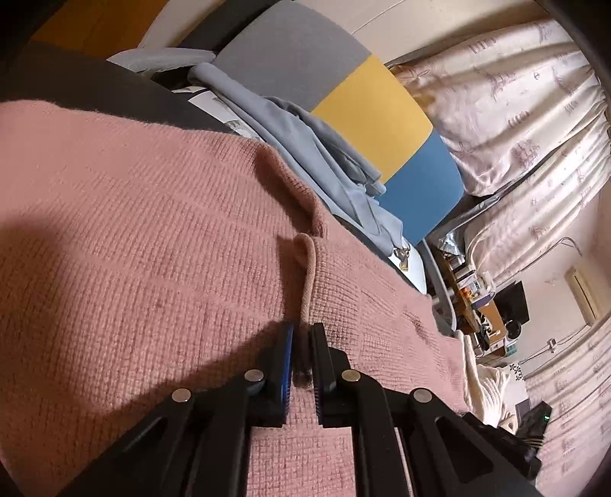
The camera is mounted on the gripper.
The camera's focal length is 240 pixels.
**Question:** Now find how far the surface at (375, 82) is from the surface at (235, 273). A rough figure will do. Tell me briefly.
**Answer:** About 0.82 m, straight-line.

**Question:** How far away from the viewer does the surface at (348, 418) sit? A rough figure will do. Tell me briefly.
**Answer:** Around 0.06 m.

**Question:** closest to cam between the surface at (229, 242) and the surface at (485, 384)? Answer in a sentence.
**Answer:** Pretty sure it's the surface at (229, 242).

**Question:** distance camera the surface at (337, 67)
A rough figure will do. Tell me briefly.
**Answer:** Roughly 0.54 m.

